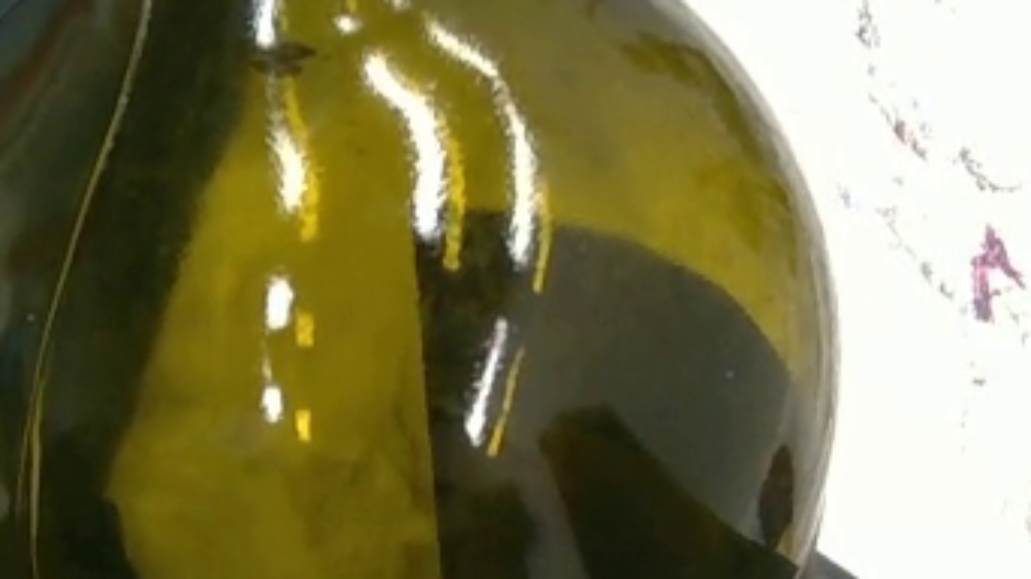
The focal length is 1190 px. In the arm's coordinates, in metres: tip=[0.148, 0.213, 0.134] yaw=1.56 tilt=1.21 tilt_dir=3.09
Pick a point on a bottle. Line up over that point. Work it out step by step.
Bottle: pixel (354, 306)
Where the gripper would land: (421, 546)
Gap right in the image ≈ -0.008 m
Gap up in the image ≈ -0.002 m
Image right, in the arm's axes = (cos(yaw), sin(yaw)) = (cos(1.56), sin(1.56)) = (0.011, 1.000)
Image up, in the arm's axes = (-sin(yaw), cos(yaw)) = (-1.000, 0.011)
Move = gap right * image right + gap up * image up = -0.008 * (0.011, 1.000) + (-0.002) * (-1.000, 0.011) = (0.002, -0.008) m
Target = tip + move = (0.148, 0.213) + (0.002, -0.008) = (0.150, 0.205) m
Distance to move = sqrt(0.002^2 + (-0.008)^2) = 0.008 m
Already lined up (within 0.02 m)? 0.008 < 0.02, so yes
